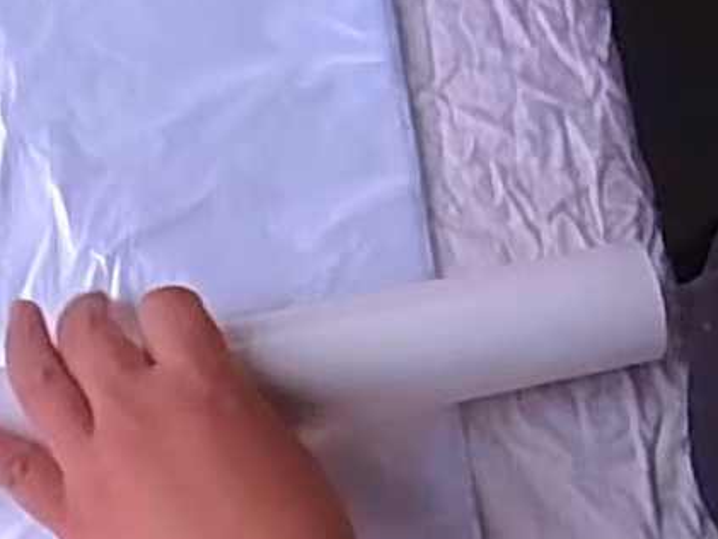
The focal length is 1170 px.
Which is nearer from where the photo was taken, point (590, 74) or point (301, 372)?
point (301, 372)

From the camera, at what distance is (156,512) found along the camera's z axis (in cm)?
31.7

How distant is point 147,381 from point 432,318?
9.0 centimetres

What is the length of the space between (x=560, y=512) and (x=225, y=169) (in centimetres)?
16.5

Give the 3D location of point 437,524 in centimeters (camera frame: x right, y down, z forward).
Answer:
(2.6, 8.1, 37.8)

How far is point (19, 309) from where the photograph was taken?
0.371 metres

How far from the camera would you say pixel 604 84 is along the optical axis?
1.406 ft

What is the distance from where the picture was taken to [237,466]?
0.321 meters

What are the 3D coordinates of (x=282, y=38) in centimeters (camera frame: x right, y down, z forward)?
(-2.9, -8.7, 43.5)

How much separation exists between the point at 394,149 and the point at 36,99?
0.436ft

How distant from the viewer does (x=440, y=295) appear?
0.371 m

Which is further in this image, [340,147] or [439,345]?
[340,147]

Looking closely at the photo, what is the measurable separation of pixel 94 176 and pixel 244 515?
6.21 inches

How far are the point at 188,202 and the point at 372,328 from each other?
91mm

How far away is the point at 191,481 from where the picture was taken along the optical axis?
12.60 inches

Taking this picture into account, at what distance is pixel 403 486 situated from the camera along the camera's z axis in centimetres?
38.4

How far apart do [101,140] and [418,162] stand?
0.378 feet

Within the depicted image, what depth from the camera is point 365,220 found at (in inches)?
16.08

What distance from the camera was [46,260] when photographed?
0.407 m

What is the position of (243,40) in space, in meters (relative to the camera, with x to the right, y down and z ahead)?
(-0.043, -0.087, 0.436)
